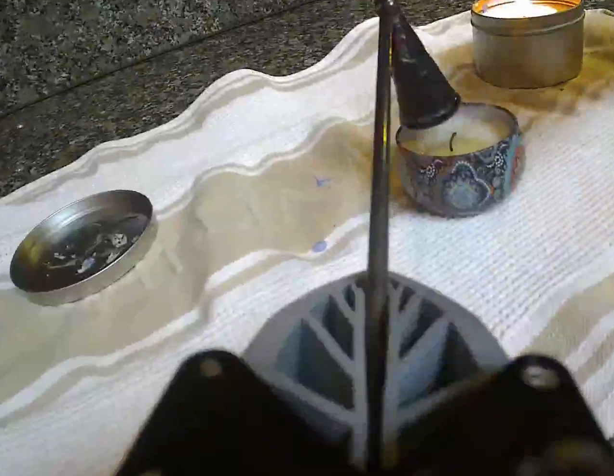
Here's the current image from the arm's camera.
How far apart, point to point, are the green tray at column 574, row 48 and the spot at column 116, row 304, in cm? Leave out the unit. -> not in view
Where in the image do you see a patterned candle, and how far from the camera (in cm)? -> column 457, row 166, 19.0 cm
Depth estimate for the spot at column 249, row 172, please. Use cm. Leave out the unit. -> 29.4
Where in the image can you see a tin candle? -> column 528, row 45
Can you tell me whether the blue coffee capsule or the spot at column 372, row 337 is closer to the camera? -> not found
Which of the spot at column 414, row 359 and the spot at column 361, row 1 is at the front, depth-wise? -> spot at column 414, row 359
